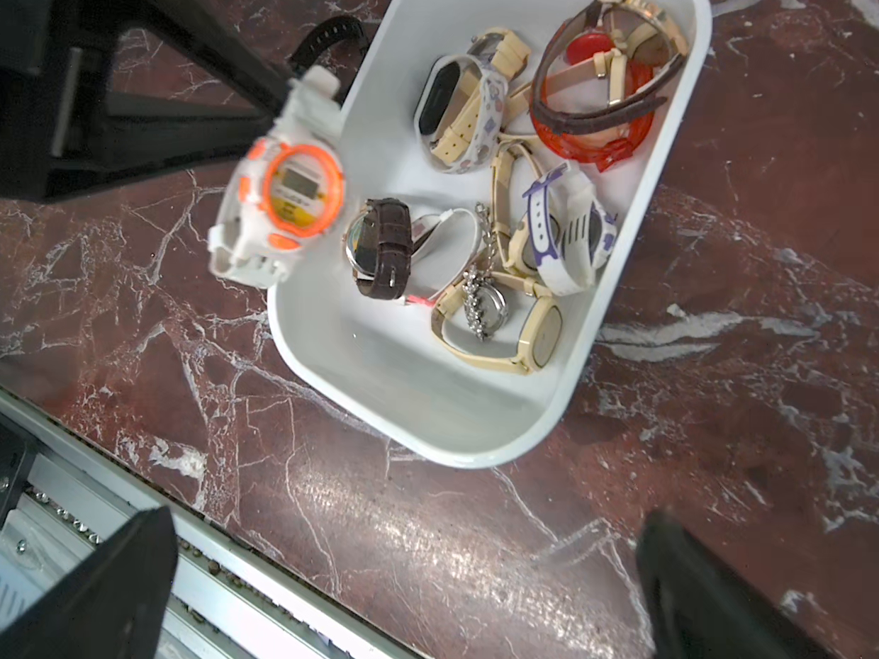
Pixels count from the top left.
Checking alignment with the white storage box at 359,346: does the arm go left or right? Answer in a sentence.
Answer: To bring the tool in line with the white storage box, nudge it left.
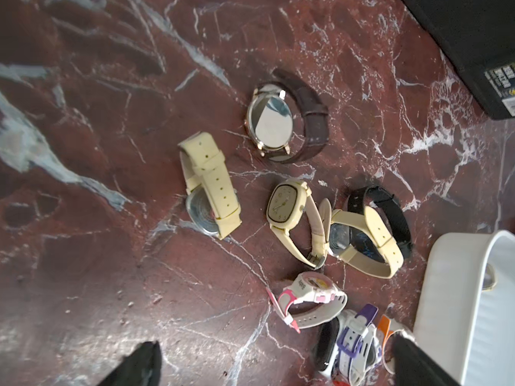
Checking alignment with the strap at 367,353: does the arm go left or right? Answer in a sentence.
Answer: To bring the tool in line with the strap at 367,353, nudge it right.
